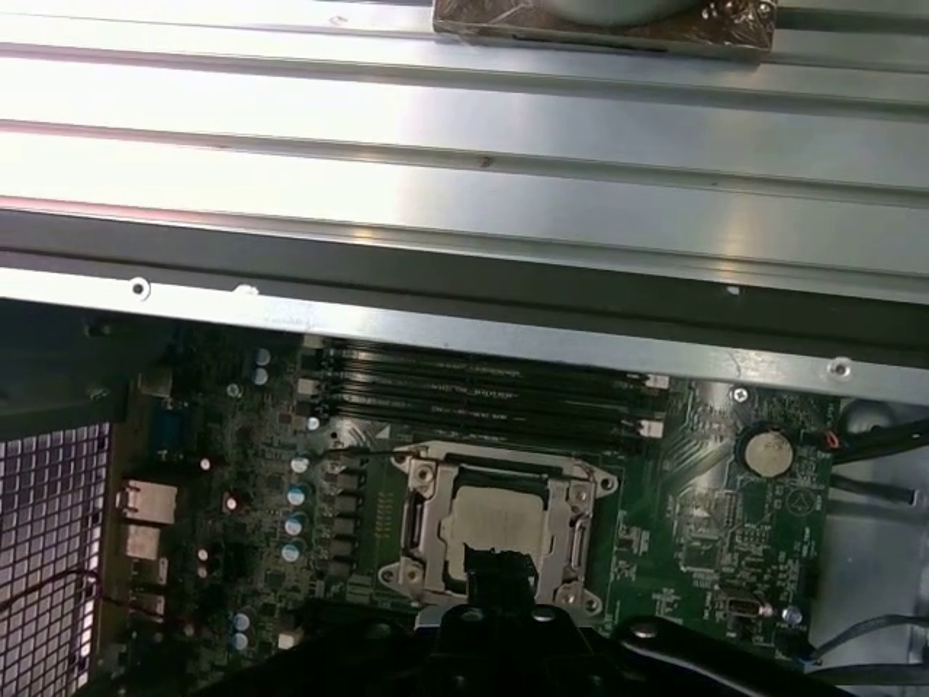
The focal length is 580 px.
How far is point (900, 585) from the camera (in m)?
0.266
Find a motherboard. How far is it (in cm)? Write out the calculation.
Position in the image: (314, 485)
Endpoints: (122, 504), (816, 565)
Apparent span = √((816 − 122)² + (565 − 504)²) = 697 px
Real span ≈ 30.8 cm
Depth = focal length × real span / apparent span = 580 × 30.8 / 697 = 25.6 cm
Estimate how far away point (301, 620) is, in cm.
26.3
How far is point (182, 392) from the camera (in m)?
0.270
